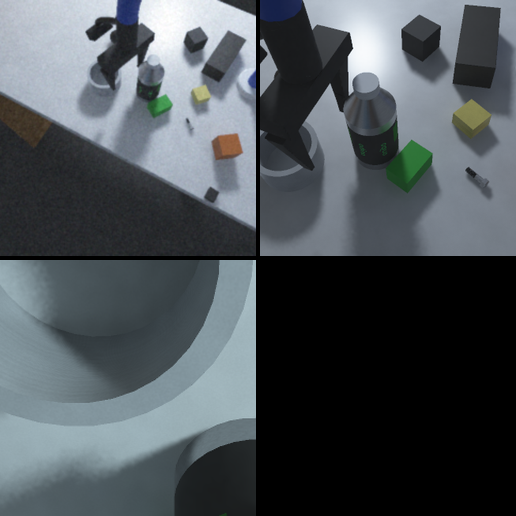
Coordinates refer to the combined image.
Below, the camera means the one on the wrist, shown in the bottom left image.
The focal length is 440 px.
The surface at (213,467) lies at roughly 15.9cm from the camera.
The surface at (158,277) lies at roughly 15.2cm from the camera.
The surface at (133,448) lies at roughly 18.9cm from the camera.
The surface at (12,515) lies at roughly 21.4cm from the camera.
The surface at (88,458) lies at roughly 19.3cm from the camera.
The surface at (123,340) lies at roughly 15.7cm from the camera.
